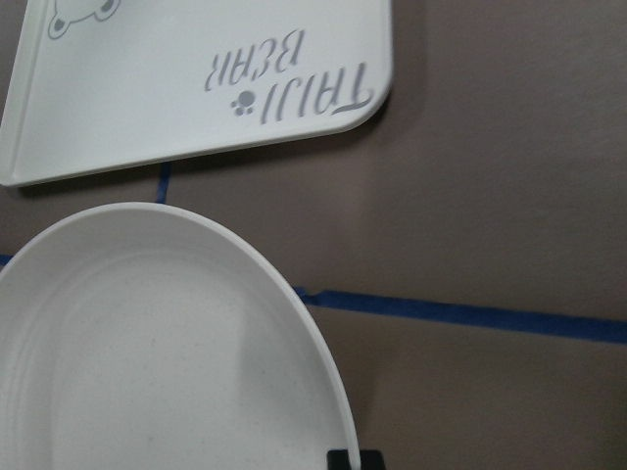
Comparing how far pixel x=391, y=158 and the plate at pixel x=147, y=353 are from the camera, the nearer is the plate at pixel x=147, y=353.
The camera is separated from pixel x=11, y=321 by 22.2 centimeters.
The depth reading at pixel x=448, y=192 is 23.9 centimeters.
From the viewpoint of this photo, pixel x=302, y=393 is 17.9 centimeters away.
